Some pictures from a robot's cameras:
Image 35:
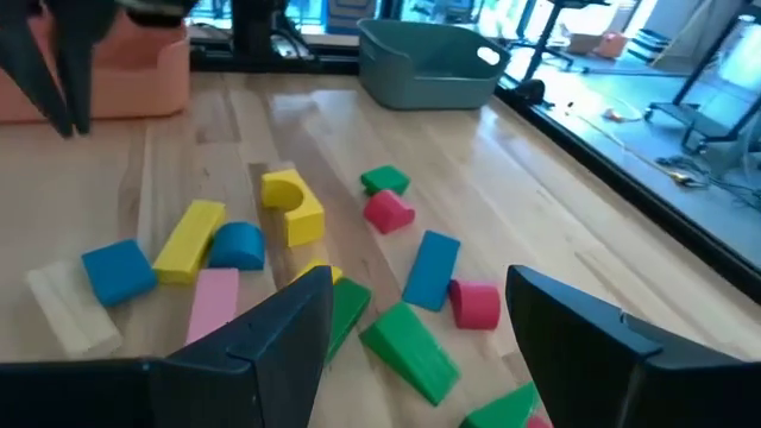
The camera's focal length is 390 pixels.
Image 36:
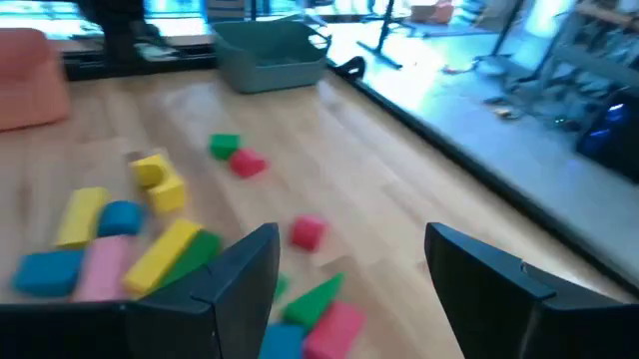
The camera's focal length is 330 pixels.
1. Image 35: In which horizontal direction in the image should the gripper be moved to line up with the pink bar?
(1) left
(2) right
1
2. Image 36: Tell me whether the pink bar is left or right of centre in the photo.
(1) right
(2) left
2
